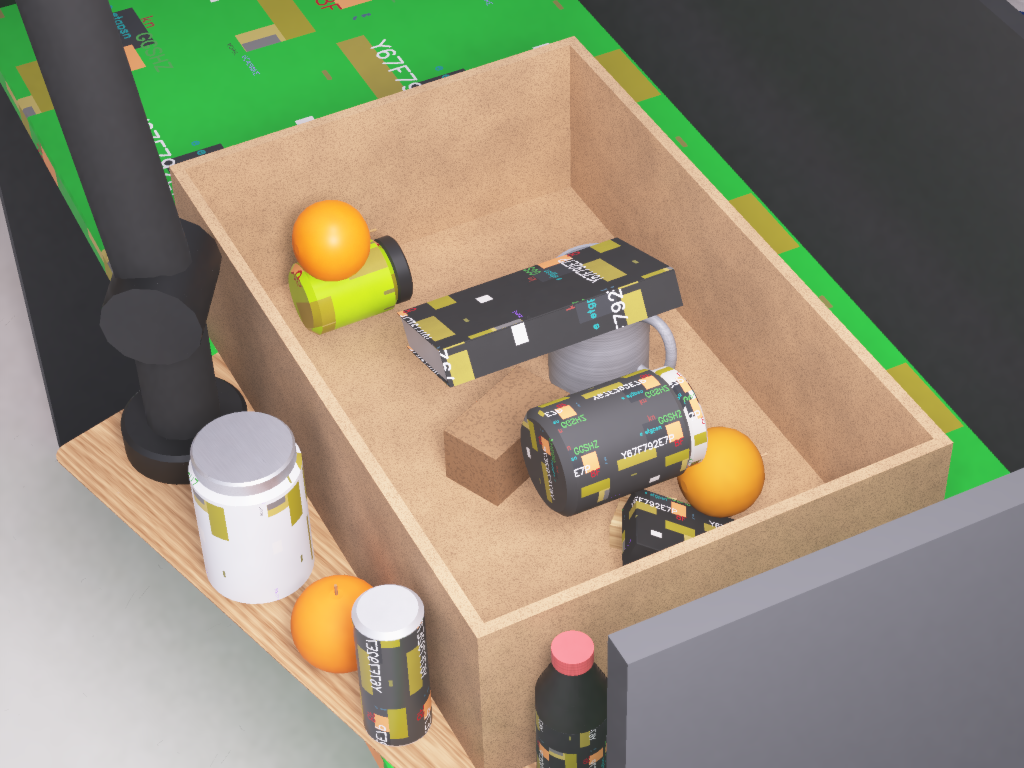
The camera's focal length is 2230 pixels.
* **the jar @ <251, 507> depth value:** 1.72 meters
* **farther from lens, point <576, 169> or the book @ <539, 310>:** Point <576, 169>
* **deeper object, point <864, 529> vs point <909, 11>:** Point <909, 11>
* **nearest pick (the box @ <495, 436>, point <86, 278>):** The box @ <495, 436>
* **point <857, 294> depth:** 2.24 meters
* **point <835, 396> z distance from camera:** 1.81 meters
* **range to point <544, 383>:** 1.89 meters
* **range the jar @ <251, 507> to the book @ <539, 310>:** 0.27 meters
